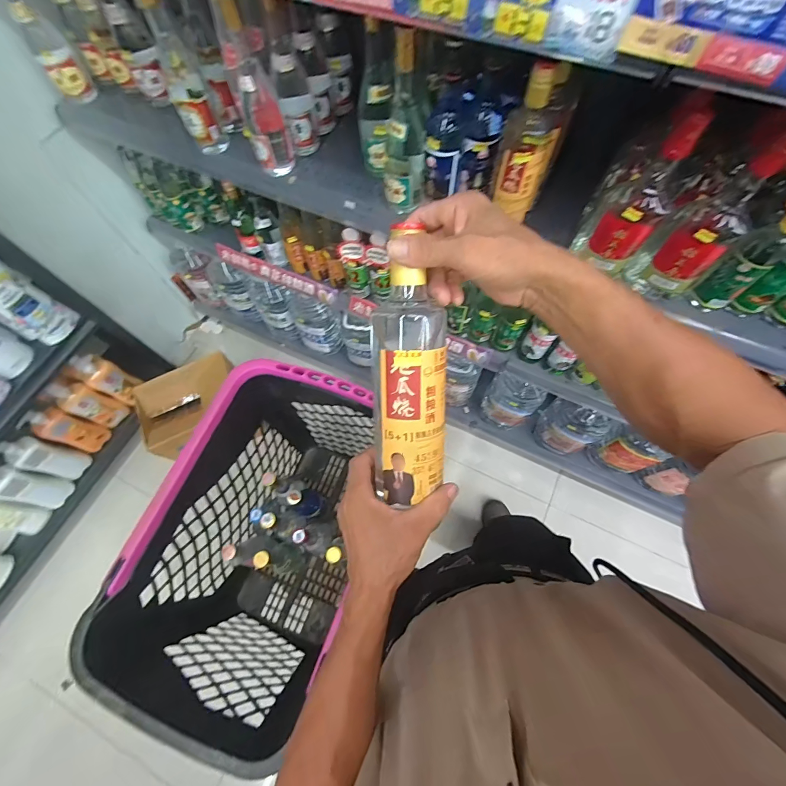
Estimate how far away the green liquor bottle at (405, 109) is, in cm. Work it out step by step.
Opposite edges: (409, 28), (401, 215)
Real size ≈ 30.3 cm
Apparent size = √((409 - 401)² + (215 - 28)²) = 187 px
Focal length ≈ 370 px
Depth = focal length × real size / apparent size = 370 × 30.3 / 187 = 60.0 cm
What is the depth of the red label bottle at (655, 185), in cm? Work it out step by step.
Opposite edges: (713, 114), (588, 261)
Real size ≈ 28.1 cm
Apparent size = √((713 - 588)² + (261 - 114)²) = 193 px
Depth = focal length × real size / apparent size = 370 × 28.1 / 193 = 53.9 cm
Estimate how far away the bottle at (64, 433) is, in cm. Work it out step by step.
Opposite edges: (28, 416), (104, 445)
Real size ≈ 25.7 cm
Apparent size = √((104 - 28)² + (445 - 416)²) = 81 px
Depth = focal length × real size / apparent size = 370 × 25.7 / 81 = 117.4 cm
